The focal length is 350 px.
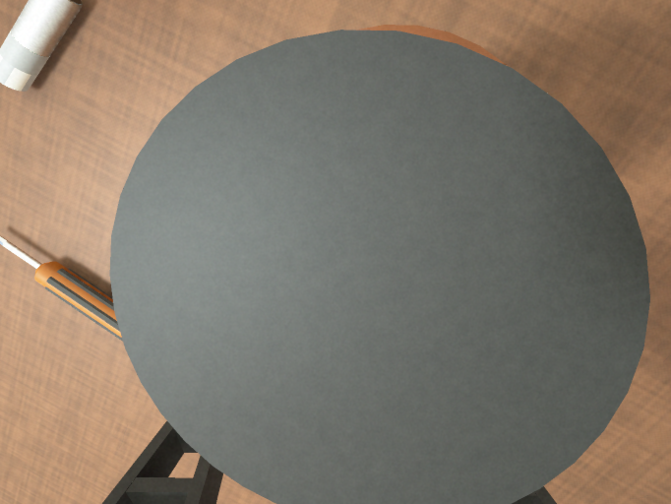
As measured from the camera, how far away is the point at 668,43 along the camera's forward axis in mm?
122

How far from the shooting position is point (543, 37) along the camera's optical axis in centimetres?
12.8

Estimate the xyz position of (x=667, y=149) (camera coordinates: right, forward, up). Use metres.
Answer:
(0.123, 0.131, 0.038)

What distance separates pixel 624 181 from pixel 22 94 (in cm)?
27.0

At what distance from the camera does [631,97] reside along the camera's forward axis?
0.128m

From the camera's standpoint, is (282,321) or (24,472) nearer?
(282,321)

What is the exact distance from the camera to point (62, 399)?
0.224 meters

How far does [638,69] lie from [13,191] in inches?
11.34

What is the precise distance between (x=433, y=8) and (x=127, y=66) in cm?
13.3

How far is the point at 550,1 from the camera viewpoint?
0.408 feet

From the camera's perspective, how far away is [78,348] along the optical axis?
20.9 cm

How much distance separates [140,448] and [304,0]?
265 mm

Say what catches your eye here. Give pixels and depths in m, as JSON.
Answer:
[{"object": "battery", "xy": [34, 35], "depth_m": 0.148}, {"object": "screwdriver", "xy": [70, 288], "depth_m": 0.182}, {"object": "bottle", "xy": [380, 276], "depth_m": 0.019}]

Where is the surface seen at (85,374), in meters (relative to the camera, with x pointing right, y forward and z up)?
(-0.153, 0.214, -0.075)

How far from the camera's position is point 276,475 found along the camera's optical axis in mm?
24

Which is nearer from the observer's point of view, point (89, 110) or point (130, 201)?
point (130, 201)

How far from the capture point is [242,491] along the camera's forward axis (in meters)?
0.219

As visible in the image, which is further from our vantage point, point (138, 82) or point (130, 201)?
point (138, 82)
